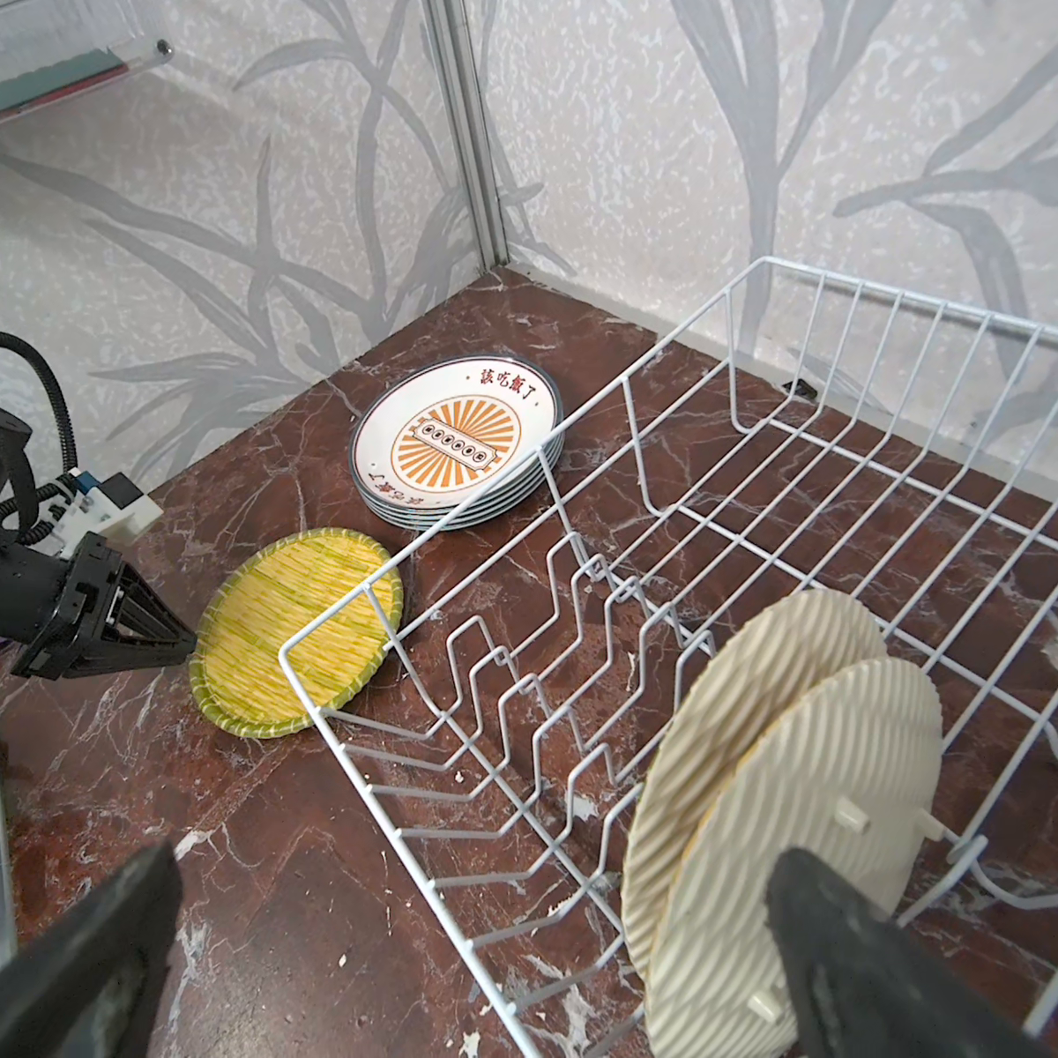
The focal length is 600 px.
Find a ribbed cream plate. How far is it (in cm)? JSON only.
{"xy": [813, 633], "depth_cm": 22.6}
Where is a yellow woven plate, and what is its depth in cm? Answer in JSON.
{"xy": [295, 578], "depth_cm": 51.7}
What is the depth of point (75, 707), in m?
0.504
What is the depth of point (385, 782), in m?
0.398
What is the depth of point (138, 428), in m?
0.703
